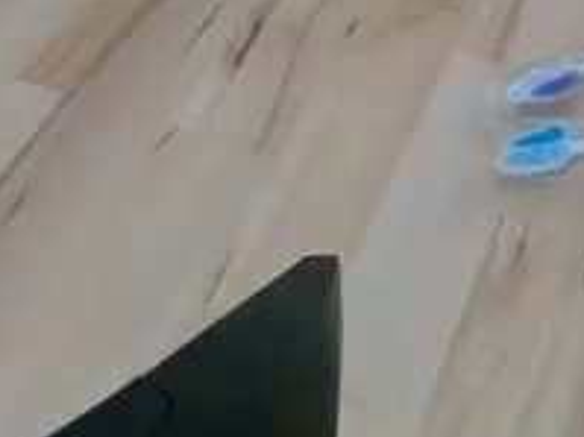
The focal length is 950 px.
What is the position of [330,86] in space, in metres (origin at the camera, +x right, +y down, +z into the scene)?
(0.016, -0.054, 0.386)

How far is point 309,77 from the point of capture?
388 millimetres

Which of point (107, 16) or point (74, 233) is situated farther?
point (107, 16)

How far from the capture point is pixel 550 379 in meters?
0.319

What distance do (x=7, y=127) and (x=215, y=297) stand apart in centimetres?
10.9

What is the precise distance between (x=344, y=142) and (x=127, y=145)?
0.270 feet

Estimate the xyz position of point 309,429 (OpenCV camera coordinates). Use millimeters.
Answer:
(2, 19, 88)

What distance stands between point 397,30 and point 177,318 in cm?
15.6

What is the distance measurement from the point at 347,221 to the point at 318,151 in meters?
0.033

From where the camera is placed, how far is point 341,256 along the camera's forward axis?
345 millimetres

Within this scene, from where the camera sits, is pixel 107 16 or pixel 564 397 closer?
pixel 564 397

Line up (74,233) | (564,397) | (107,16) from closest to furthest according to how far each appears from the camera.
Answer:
(564,397) → (74,233) → (107,16)

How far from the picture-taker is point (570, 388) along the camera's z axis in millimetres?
318

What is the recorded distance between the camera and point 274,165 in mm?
366

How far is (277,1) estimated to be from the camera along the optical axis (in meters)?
0.410

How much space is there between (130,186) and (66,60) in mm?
69

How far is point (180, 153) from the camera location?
1.213 feet

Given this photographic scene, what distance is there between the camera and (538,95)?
0.372 meters

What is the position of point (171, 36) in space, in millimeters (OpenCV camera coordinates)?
(-49, -76, 400)

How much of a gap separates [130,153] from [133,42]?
2.20 inches

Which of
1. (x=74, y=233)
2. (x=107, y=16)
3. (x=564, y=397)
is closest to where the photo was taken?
(x=564, y=397)

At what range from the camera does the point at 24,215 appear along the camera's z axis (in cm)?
35.6
